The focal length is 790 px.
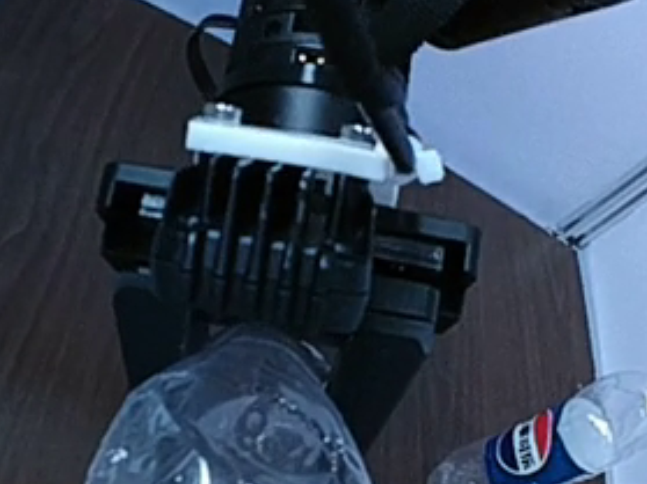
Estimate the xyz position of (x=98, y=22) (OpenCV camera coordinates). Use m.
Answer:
(-0.191, -0.195, 0.652)

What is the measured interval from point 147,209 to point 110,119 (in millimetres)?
424

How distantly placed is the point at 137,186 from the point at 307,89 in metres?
0.055

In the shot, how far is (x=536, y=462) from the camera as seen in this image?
0.515 m

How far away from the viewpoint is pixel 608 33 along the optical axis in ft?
2.543

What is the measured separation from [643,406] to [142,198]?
0.386m

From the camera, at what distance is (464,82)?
0.838 m

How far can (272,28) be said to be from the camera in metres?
0.224

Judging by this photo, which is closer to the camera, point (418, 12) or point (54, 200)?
point (418, 12)

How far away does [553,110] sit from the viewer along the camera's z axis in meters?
0.857

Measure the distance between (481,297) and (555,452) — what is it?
0.899 feet

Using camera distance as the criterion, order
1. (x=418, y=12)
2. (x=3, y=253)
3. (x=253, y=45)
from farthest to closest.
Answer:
1. (x=3, y=253)
2. (x=253, y=45)
3. (x=418, y=12)

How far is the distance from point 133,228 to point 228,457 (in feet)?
0.314

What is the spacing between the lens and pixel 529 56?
807mm

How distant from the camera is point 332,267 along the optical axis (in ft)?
0.413

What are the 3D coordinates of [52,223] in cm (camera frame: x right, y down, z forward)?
(-18.4, -1.4, 51.3)

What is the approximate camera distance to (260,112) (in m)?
0.219

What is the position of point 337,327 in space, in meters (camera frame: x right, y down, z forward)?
(0.002, 0.014, 0.131)

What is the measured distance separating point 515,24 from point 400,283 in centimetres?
7.5

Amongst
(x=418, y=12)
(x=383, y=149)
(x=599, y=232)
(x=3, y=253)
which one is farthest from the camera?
(x=599, y=232)

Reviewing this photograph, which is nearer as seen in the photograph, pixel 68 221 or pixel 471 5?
pixel 471 5

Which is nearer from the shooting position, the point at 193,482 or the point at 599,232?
the point at 193,482

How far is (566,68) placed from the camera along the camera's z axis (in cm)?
81.2
